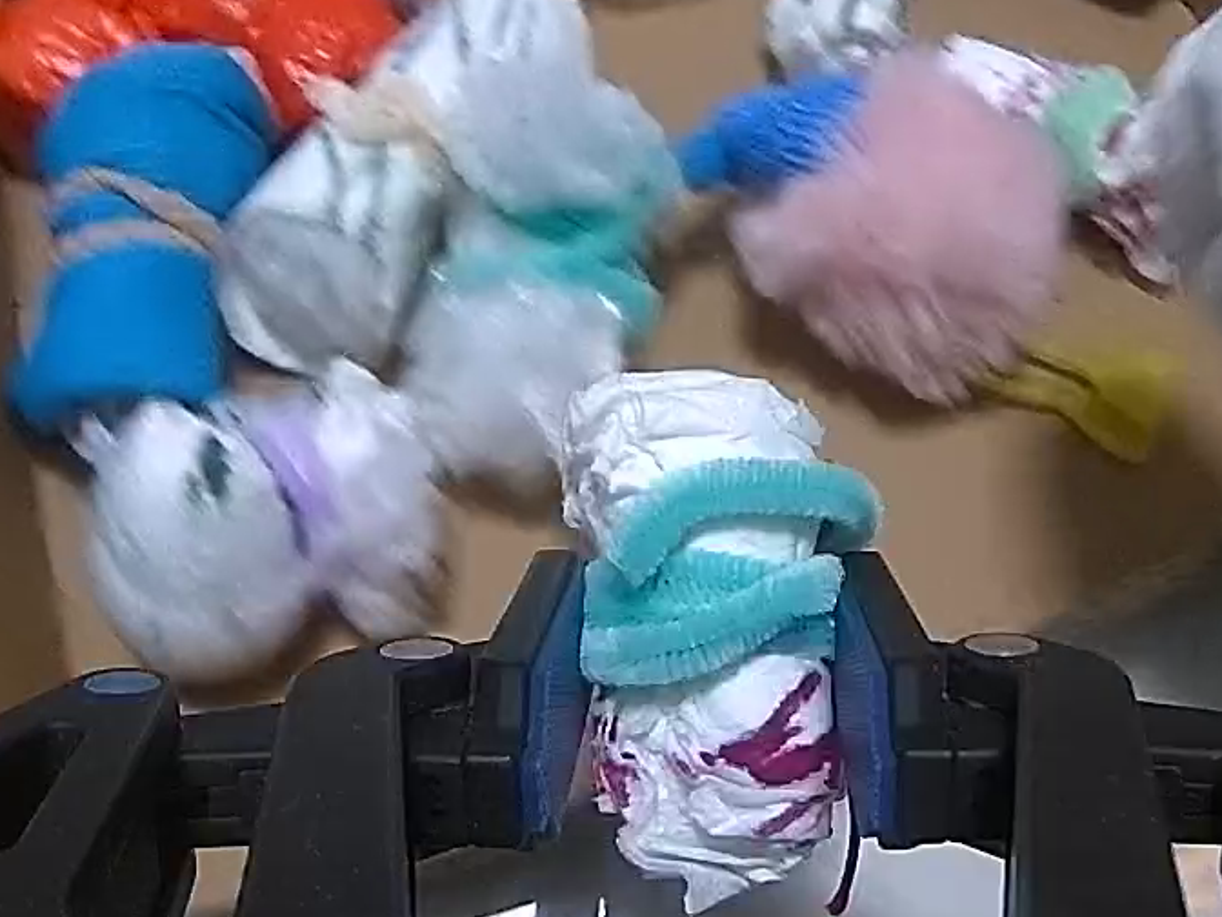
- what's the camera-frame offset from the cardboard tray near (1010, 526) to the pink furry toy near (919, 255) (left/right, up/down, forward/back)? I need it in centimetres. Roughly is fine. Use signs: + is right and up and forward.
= -2, +5, -2
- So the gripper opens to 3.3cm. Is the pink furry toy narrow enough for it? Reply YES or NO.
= NO
